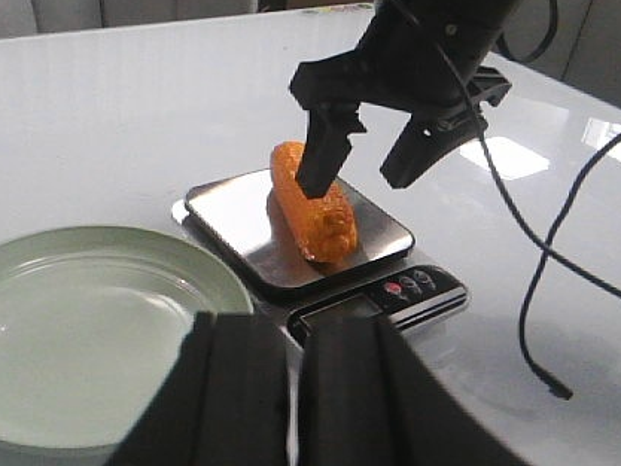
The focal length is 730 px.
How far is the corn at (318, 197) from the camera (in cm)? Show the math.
Physical span ≈ 4.3 cm
Edges: (284, 215), (339, 187)
Span in the image = √((339 - 284)² + (215 - 187)²) = 62 px
Depth = focal length × physical span / span in the image = 730 × 4.3 / 62 = 50.6 cm
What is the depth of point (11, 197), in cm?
59.6
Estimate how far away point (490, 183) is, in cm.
71.5
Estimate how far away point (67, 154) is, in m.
0.666
